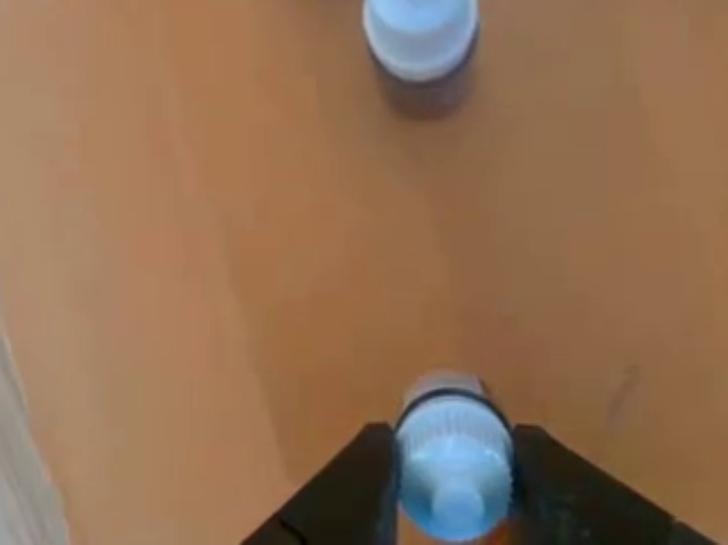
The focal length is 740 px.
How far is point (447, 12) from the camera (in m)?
0.107
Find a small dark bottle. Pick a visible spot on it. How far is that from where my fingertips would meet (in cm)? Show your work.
Where the fingertips would meet: pixel (461, 471), depth ≈ 10.9 cm
Small dark bottle: pixel (422, 10), depth ≈ 10.5 cm
Ahead = object depth - fingertip depth = 10.5 - 10.9 = -0.4 cm
Right of the fingertips ≈ -0.6 cm
Down from the fingertips ≈ -6.7 cm
Straight-line distance = √(ahead² + right² + down²) = √((-0.4)² + (-0.6)² + (-6.7)²) = 6.7 cm
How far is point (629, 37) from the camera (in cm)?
14.1
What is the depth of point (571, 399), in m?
0.144
